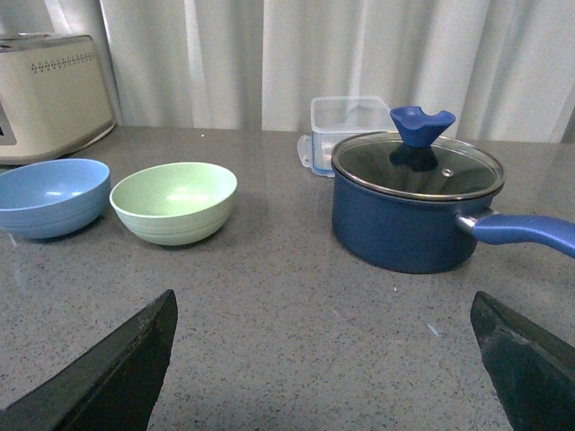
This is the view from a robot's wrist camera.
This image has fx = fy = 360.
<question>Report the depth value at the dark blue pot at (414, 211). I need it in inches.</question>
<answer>Looks like 11.7 in.</answer>
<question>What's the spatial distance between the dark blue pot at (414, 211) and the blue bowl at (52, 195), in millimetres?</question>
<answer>Best guess: 425 mm.</answer>
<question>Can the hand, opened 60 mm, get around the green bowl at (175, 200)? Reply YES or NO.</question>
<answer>NO</answer>
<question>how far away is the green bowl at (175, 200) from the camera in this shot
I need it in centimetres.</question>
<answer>Somewhere near 43.3 cm.</answer>
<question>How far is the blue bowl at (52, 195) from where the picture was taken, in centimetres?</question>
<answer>Maybe 44.2 cm.</answer>
